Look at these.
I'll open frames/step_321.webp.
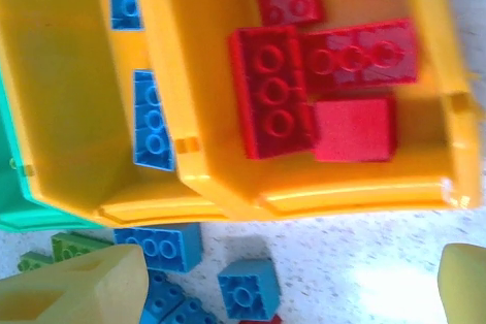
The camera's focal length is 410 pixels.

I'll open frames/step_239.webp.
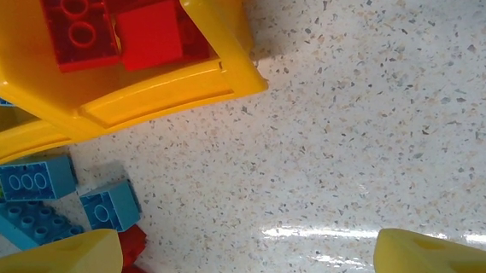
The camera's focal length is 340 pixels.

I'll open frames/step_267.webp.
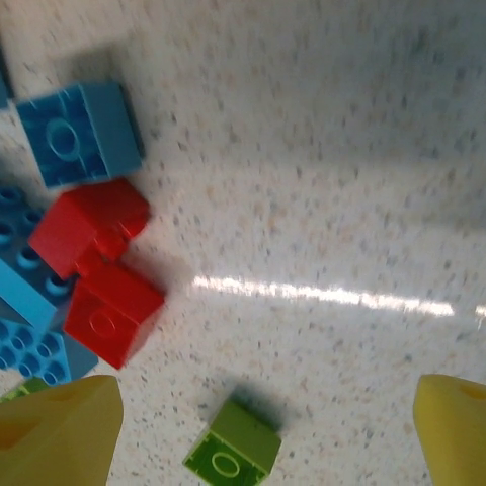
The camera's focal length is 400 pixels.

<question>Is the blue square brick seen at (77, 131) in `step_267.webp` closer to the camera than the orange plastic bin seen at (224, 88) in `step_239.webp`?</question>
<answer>yes</answer>
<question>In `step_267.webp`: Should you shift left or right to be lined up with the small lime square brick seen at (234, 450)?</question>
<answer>left</answer>
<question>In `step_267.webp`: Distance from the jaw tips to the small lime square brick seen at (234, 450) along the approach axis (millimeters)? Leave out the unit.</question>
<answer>44</answer>
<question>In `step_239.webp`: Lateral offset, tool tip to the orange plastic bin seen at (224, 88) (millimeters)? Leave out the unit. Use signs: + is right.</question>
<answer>-11</answer>
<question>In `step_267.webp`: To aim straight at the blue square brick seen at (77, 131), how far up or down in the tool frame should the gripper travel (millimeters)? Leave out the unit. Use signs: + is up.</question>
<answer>48</answer>
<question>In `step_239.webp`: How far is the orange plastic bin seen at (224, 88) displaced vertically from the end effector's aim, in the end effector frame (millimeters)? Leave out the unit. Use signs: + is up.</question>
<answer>12</answer>
